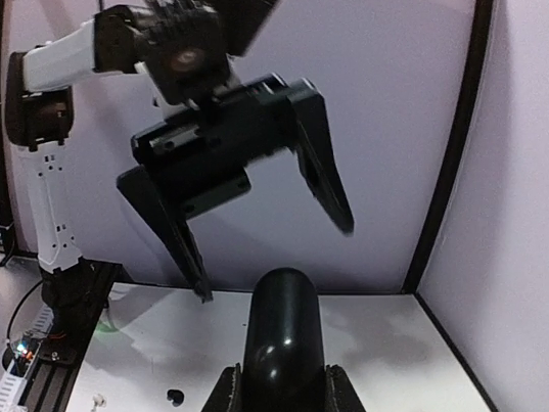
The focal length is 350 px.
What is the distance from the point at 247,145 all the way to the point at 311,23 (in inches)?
19.10

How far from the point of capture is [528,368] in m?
0.45

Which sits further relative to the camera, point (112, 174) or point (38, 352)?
point (112, 174)

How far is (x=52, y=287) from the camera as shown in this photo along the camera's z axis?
0.48 metres

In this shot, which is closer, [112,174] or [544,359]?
[544,359]

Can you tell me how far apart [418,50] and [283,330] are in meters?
0.70

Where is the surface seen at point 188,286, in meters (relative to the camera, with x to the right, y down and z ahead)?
(-0.201, 0.188, 0.787)

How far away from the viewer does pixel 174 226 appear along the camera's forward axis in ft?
0.65

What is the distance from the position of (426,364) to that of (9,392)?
73.7 cm

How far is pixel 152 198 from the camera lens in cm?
18.7

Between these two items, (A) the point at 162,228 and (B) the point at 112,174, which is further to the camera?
(B) the point at 112,174

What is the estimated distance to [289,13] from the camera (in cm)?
58.1

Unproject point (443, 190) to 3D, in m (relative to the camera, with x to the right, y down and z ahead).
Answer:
(0.390, -0.035, 0.747)

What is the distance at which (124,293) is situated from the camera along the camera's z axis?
671 mm

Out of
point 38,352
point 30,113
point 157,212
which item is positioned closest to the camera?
point 157,212

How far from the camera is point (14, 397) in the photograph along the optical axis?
1.238 ft

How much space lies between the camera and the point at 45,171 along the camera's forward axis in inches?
16.25

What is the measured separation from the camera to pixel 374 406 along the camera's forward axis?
19.53 inches

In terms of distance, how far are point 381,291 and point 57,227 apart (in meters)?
0.75

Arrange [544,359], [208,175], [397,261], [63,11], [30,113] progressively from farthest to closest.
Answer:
[397,261] > [63,11] > [544,359] > [30,113] > [208,175]

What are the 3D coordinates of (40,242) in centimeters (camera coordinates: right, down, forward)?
(-35.6, 5.6, 45.0)

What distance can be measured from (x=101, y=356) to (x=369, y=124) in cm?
66.7

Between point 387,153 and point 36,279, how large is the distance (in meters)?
0.82
